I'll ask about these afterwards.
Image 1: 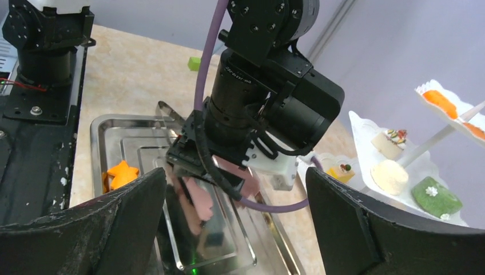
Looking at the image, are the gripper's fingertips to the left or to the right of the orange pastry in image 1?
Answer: Left
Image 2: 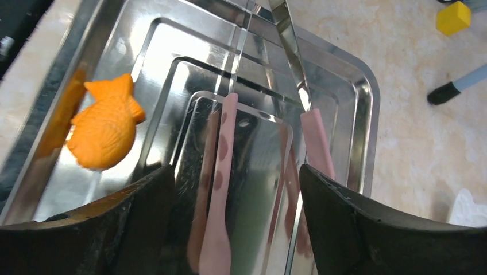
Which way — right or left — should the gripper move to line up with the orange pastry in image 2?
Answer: Left
